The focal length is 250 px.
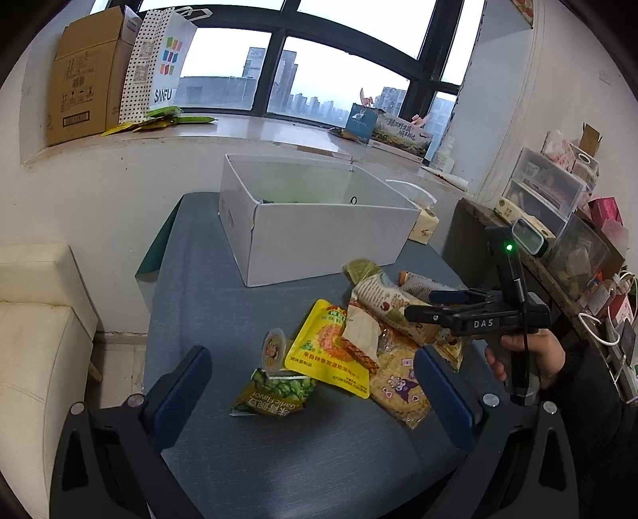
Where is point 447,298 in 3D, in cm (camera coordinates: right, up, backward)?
(18.9, -3.2, -31.4)

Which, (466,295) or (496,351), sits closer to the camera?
(496,351)

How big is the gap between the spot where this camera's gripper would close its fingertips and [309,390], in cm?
9.7

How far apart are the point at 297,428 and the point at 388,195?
1.360 ft

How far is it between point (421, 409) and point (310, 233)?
23.9 centimetres

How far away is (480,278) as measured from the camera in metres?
1.208

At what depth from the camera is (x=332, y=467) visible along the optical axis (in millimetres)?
172

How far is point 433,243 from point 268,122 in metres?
0.750

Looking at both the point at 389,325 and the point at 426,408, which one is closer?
the point at 426,408

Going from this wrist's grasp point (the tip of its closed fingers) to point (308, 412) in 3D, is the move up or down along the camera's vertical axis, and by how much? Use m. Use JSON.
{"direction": "down", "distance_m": 0.095}

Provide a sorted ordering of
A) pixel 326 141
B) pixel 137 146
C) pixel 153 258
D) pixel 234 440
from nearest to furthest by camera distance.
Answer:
1. pixel 234 440
2. pixel 137 146
3. pixel 153 258
4. pixel 326 141

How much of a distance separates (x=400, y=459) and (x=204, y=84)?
122.4 cm

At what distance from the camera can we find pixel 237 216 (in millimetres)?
302

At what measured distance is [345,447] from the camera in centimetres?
19.0

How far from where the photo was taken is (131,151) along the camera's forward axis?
0.361m

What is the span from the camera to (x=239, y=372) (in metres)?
0.224

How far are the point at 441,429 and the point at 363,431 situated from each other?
4.05 inches

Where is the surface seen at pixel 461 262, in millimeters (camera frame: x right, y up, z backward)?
(698, 69, -1015)

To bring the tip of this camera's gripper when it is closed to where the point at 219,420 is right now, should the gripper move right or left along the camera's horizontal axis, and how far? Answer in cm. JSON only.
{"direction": "left", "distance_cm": 8.6}

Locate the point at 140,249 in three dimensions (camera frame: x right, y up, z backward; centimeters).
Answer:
(-45.5, 7.0, -52.0)

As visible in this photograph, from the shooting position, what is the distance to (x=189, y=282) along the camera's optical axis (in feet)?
0.954

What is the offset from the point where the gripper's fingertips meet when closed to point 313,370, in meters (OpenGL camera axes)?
(-0.001, -0.050, -0.080)

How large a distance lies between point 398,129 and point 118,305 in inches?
47.02

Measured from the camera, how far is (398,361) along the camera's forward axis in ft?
0.827

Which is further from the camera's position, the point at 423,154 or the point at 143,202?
the point at 423,154

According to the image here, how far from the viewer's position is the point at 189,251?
13.19 inches

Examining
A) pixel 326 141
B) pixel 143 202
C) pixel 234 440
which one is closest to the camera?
pixel 234 440
